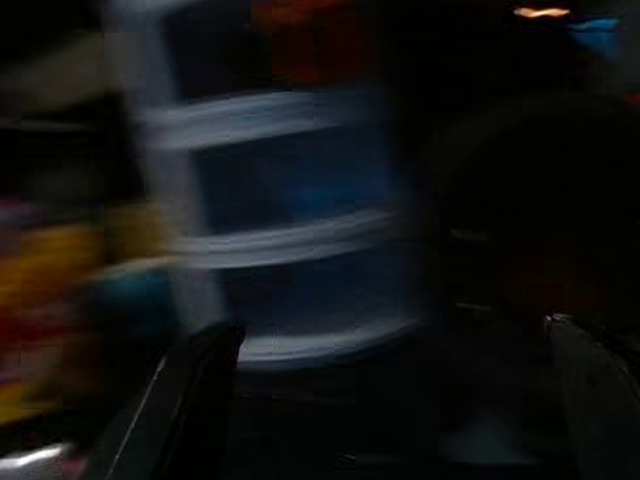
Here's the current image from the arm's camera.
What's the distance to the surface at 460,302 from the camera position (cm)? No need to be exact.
The depth at the surface at 460,302 is 26 centimeters.
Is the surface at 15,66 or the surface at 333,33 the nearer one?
Between the surface at 15,66 and the surface at 333,33, the one more in the foreground is the surface at 333,33.
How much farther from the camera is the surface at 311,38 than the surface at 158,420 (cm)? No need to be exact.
The surface at 311,38 is farther from the camera than the surface at 158,420 by 34 centimeters.
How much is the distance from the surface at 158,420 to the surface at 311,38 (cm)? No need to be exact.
In the real scene, the surface at 158,420 and the surface at 311,38 are separated by 39 centimeters, point to point.
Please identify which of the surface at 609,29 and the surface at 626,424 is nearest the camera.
Of the surface at 626,424 and the surface at 609,29, the one nearer the lens is the surface at 626,424.
